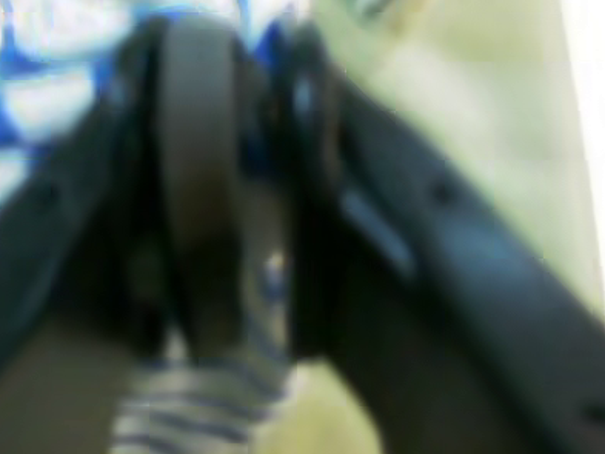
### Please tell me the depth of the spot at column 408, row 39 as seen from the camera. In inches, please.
around 15.7 in

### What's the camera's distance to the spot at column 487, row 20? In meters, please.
around 0.411 m

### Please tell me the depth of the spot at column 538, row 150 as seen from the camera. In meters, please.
around 0.390 m

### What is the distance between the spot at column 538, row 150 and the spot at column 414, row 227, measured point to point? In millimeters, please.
around 327 mm

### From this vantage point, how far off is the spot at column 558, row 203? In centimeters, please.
around 38.1 cm

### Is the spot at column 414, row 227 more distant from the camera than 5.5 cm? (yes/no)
yes

